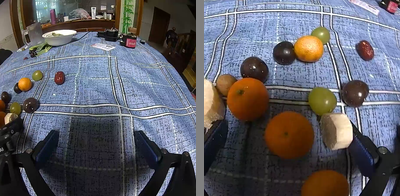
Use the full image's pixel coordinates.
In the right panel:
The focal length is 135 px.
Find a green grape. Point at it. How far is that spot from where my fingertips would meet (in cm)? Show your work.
Where the fingertips would meet: pixel (283, 117), depth ~ 13.1 cm
Green grape: pixel (322, 100), depth ~ 10.6 cm
Forward = object depth - fingertip depth = 10.6 - 13.1 = -2.5 cm
Right of the fingertips ~ 3.2 cm
Down from the fingertips ~ -1.9 cm
Distance = sqrt(forward**2 + right**2 + down**2) = sqrt((-2.5)**2 + 3.2**2 + (-1.9)**2) = 4.5 cm
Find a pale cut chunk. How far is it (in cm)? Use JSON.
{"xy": [337, 130], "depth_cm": 8.4}
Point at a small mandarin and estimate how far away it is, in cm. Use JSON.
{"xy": [308, 48], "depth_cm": 13.2}
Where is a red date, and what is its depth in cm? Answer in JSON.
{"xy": [364, 49], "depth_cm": 15.0}
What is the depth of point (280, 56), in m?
0.141
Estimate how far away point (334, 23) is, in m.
0.195
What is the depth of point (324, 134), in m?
0.102
